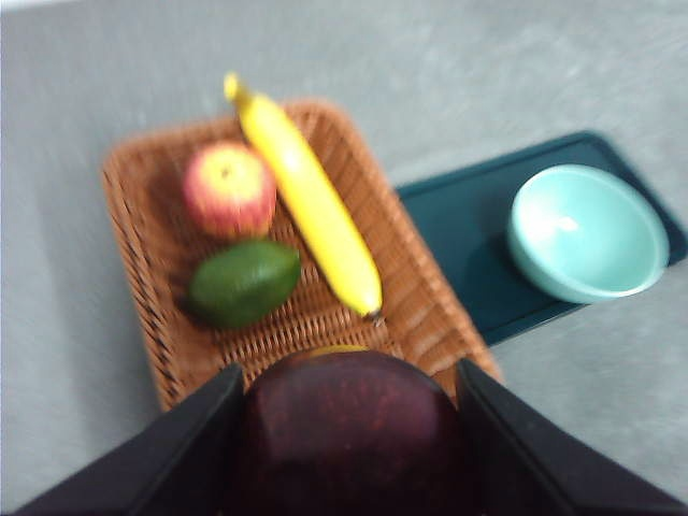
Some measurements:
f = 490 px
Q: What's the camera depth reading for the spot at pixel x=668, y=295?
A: ~0.441m
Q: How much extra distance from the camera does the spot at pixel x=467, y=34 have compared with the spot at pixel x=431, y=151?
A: ~0.094m
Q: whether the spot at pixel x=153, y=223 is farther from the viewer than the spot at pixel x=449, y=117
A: nope
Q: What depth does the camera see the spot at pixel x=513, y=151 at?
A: ~0.496m
